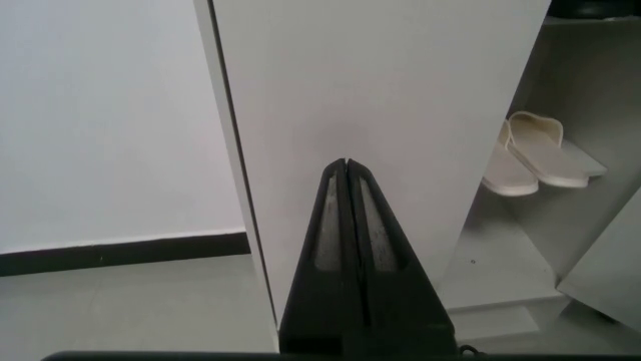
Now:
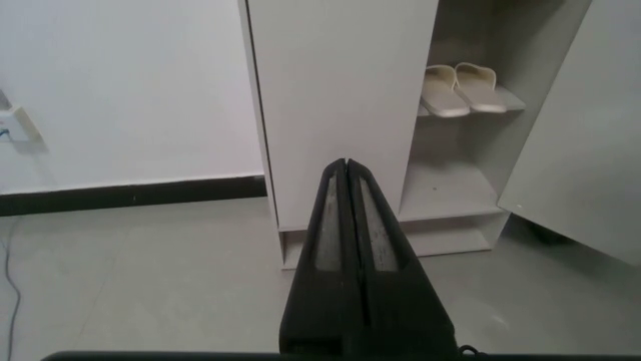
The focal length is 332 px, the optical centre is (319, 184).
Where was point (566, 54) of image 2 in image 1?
out of view
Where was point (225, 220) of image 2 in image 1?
[210, 287]
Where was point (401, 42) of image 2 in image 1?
[460, 112]
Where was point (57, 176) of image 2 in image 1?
[0, 237]
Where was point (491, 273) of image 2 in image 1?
out of view
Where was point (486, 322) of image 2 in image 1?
out of view
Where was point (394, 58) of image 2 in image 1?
[447, 133]
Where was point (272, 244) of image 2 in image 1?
[267, 322]
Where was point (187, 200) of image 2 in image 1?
[165, 259]
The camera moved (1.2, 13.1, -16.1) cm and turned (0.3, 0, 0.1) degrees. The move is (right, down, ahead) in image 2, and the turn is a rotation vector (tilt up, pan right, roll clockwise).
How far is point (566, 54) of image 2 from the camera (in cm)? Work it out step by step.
In image 1: out of view, so can't triangulate
Depth ~ 49.7 cm
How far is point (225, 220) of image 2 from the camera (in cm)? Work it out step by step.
In image 1: (210, 287)
Lens distortion: small
With the camera's turn undone = (210, 287) rotated by (-0.3, 0, -0.1) degrees = (210, 289)
Parallax in y = 289 - 220 = 69 px
Pixels from centre = 289 - 184 = 105 px
Depth = (focal length * move down - pixels from centre * move ahead) / parallax = (332 * 13.1 - 105 * (-16.1)) / 69 = (4349.2 - (-1690.5)) / 69 = 6039.7 / 69 = 87.5 cm
